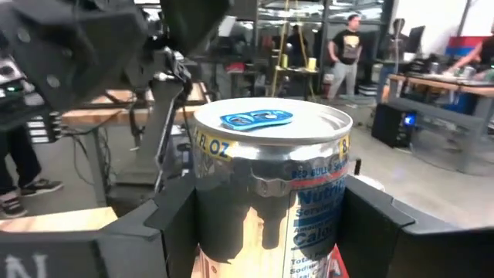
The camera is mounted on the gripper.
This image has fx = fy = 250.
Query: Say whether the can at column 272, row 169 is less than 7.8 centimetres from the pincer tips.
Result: Yep.
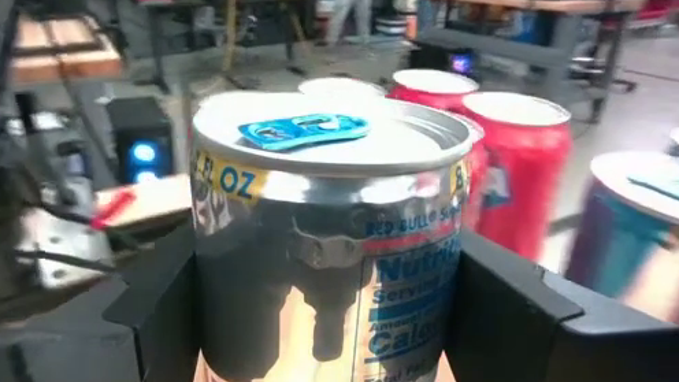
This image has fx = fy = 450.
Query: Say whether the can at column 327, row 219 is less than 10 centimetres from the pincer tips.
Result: Yep.
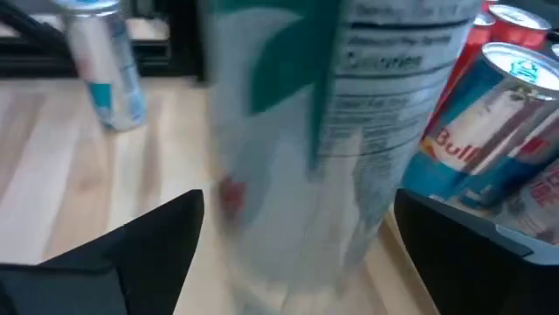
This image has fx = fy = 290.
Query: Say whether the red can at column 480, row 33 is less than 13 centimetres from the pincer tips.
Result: Nope.
